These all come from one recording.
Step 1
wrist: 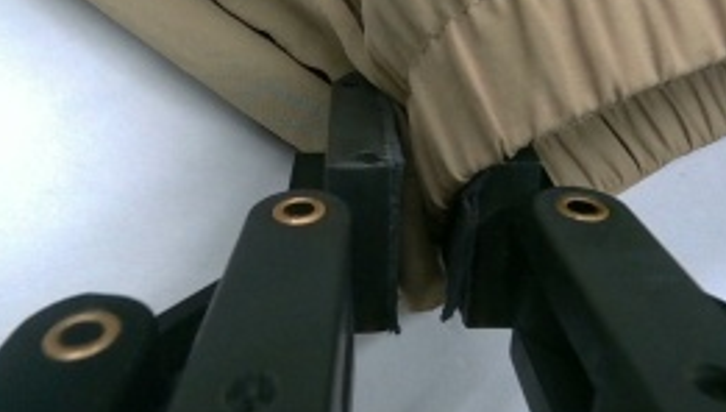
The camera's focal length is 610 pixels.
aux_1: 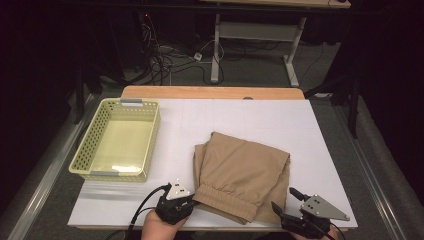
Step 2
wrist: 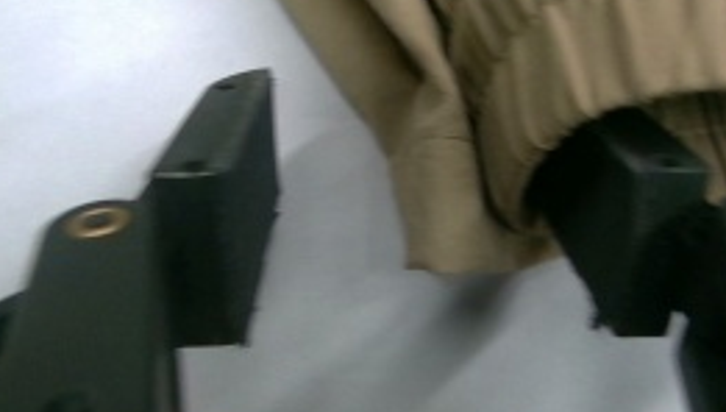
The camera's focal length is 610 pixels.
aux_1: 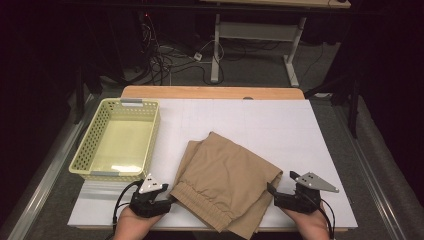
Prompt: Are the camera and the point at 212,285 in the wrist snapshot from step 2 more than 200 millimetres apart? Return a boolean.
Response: False

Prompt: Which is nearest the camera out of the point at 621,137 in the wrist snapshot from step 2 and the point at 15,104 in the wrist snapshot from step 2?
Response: The point at 621,137 in the wrist snapshot from step 2.

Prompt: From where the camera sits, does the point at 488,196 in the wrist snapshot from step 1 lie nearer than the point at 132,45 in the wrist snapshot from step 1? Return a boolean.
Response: True

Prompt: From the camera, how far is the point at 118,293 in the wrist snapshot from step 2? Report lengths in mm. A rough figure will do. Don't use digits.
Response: Sixty-five millimetres.

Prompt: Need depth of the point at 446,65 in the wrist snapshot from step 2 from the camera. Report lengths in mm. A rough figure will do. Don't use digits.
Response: Ninety-nine millimetres.

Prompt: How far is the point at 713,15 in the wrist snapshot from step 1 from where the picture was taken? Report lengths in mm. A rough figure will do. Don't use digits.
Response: Eighty-nine millimetres.

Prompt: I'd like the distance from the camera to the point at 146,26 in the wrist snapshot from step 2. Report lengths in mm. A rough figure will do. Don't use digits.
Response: One hundred seventeen millimetres.

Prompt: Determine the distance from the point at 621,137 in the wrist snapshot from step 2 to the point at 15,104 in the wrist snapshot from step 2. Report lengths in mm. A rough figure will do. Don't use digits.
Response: One hundred two millimetres.

